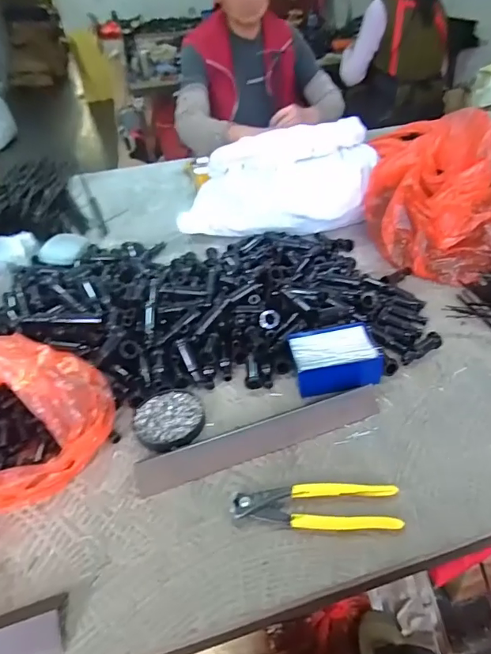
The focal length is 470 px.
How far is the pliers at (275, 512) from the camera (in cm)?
45.6
